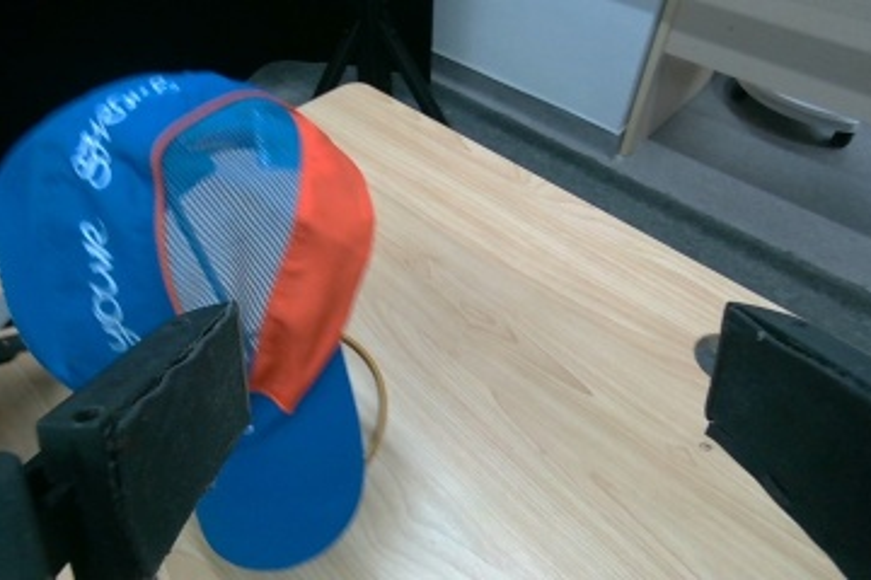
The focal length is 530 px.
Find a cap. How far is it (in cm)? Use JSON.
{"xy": [165, 242], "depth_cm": 18.8}
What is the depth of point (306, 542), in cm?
24.8
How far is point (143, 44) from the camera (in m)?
1.382
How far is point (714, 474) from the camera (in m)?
0.361
